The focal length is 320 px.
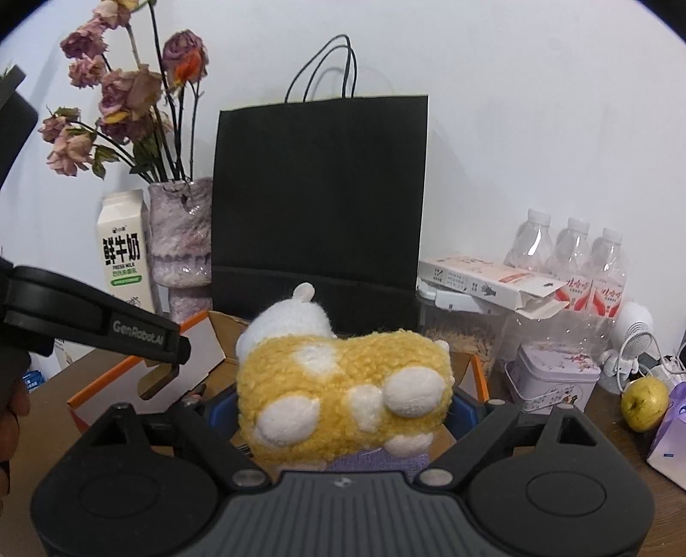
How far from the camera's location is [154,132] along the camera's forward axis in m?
0.301

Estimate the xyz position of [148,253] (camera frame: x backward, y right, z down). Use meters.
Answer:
(-0.392, -0.284, -0.081)

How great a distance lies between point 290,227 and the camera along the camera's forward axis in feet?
1.121

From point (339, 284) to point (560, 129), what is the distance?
0.374 metres

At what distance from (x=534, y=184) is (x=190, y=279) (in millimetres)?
482

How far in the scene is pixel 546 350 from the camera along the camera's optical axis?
0.339 meters

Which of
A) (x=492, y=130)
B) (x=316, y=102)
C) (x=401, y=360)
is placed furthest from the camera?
(x=492, y=130)

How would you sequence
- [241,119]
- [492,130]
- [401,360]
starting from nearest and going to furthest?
1. [401,360]
2. [241,119]
3. [492,130]

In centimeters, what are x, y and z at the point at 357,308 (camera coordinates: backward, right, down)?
(-34.9, 1.4, -0.1)

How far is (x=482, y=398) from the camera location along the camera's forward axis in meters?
0.243

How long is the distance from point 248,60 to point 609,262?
2.027 feet

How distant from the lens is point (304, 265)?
1.155 ft

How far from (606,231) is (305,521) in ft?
1.587

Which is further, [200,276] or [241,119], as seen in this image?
[200,276]

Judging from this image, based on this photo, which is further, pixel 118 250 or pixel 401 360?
pixel 118 250

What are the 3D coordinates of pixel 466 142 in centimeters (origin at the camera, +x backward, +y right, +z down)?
(-35.8, 16.1, -22.1)

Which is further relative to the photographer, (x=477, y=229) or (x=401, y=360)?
(x=477, y=229)

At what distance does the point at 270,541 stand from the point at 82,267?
3.025 ft

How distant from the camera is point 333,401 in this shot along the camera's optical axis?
0.109 m

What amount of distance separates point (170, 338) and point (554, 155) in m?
0.470

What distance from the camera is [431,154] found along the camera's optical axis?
1.237ft

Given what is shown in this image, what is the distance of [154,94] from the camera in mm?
263

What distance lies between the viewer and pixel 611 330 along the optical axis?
33.9 centimetres
